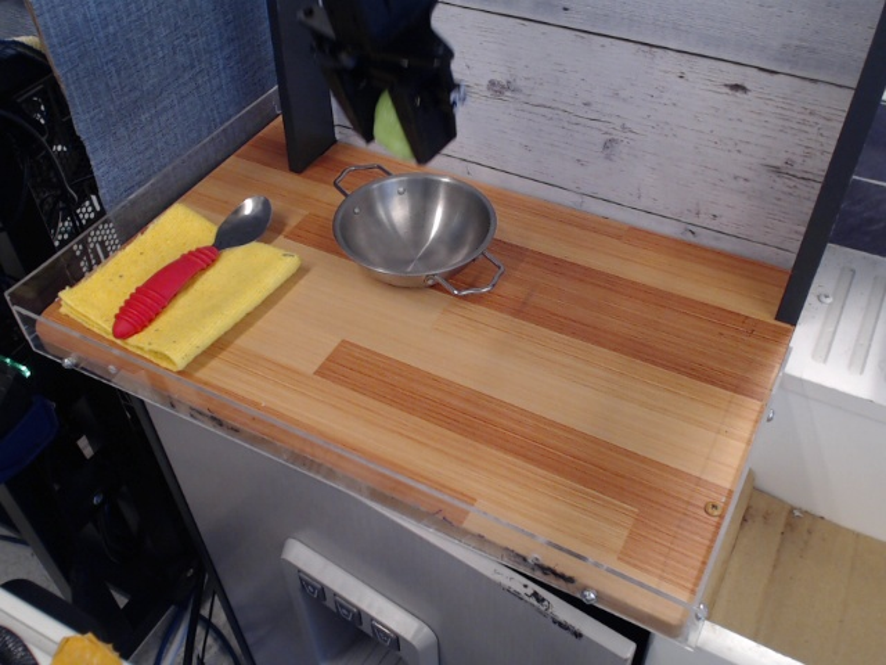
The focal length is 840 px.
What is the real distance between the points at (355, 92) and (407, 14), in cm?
5.7
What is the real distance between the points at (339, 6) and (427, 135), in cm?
7.1
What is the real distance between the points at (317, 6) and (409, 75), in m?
0.073
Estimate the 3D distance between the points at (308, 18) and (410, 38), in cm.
6.5
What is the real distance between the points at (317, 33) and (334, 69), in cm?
2.7
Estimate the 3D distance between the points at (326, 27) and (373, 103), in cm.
5.0
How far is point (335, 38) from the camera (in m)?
0.404
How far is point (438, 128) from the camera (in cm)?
42.8
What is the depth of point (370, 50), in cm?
39.0
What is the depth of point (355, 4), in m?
0.372
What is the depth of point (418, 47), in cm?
38.2
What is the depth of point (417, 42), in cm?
38.5
